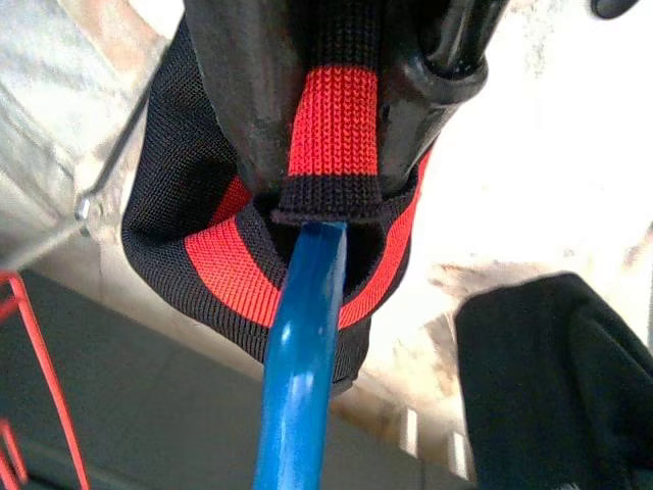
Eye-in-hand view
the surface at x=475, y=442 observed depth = 689 mm
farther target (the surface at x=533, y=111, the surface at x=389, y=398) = The surface at x=389, y=398
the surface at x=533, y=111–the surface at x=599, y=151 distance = 157 mm
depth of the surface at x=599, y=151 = 796 mm
